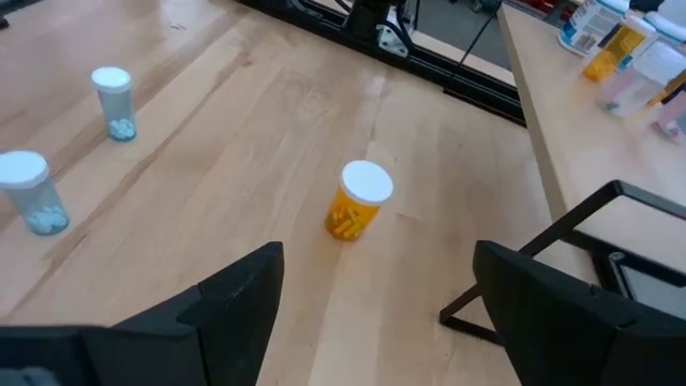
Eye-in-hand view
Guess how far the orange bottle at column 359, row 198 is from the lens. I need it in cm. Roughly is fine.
27 centimeters
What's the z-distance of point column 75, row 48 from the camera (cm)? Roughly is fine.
37 centimeters
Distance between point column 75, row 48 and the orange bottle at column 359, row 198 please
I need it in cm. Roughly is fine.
36 centimeters
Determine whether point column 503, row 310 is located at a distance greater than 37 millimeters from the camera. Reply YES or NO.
YES
